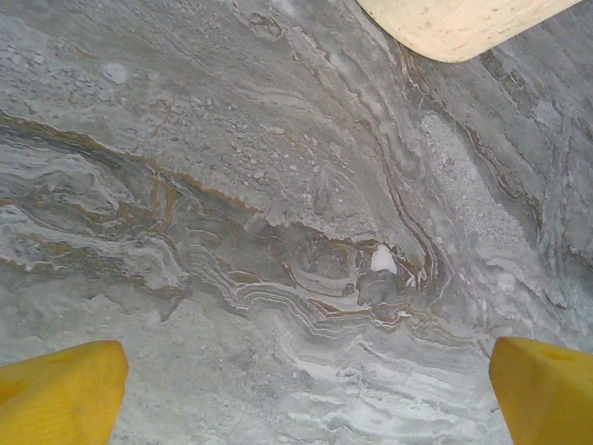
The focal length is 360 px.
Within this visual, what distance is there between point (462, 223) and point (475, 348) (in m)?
0.091

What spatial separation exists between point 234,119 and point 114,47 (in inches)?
2.54

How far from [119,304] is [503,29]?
11.71 inches

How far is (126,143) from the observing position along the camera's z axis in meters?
0.166

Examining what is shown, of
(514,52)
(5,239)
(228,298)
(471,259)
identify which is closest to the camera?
(5,239)

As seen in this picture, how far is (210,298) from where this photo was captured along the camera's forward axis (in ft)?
0.568

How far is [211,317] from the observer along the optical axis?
0.172 m

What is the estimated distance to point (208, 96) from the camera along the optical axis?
0.190 meters

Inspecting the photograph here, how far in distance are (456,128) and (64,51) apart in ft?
0.878

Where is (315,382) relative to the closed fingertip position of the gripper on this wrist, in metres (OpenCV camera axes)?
(0.006, 0.050, 0.100)

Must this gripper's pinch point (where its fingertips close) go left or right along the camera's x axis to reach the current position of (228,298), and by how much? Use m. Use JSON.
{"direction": "left", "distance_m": 0.037}

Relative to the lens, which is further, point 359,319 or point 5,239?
point 359,319

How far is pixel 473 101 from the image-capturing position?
1.028 ft

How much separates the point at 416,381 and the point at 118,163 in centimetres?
21.1

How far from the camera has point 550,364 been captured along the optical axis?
0.238ft

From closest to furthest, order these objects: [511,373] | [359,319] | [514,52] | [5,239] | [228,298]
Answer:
[511,373] < [5,239] < [228,298] < [359,319] < [514,52]

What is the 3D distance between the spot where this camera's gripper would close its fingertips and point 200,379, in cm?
9.3

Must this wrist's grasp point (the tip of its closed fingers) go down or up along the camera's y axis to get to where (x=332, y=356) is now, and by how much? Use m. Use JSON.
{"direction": "down", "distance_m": 0.039}

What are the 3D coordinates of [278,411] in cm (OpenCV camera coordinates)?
(-1.1, 9.4, 18.0)

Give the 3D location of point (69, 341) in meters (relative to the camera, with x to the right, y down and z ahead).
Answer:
(-0.092, 0.047, 0.142)

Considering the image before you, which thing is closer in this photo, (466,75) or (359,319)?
(359,319)

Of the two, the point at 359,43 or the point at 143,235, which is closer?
the point at 143,235

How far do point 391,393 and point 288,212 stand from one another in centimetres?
12.5

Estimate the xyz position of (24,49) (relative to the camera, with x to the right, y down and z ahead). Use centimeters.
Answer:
(-11.6, -7.3, 15.2)

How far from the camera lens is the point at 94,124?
0.160 metres

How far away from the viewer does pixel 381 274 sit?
8.99 inches

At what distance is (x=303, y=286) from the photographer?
199 millimetres
